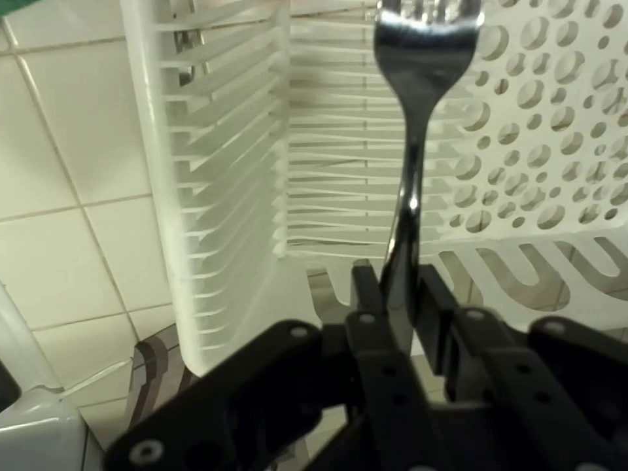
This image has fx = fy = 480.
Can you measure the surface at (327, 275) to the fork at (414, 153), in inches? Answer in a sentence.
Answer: The surface at (327, 275) and the fork at (414, 153) sit about 10.7 in from each other.
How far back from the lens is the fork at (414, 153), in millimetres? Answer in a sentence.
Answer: From the viewpoint of this photo, the fork at (414, 153) is 149 mm away.
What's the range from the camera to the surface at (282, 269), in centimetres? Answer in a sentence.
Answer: The surface at (282, 269) lies at roughly 40.9 cm from the camera.
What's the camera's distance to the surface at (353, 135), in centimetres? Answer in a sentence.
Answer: The camera sees the surface at (353, 135) at a depth of 36.7 cm.
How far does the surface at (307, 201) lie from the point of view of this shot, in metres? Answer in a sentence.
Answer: Looking through the camera, the surface at (307, 201) is about 0.385 m away.
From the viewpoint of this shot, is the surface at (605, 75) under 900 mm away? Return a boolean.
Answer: True
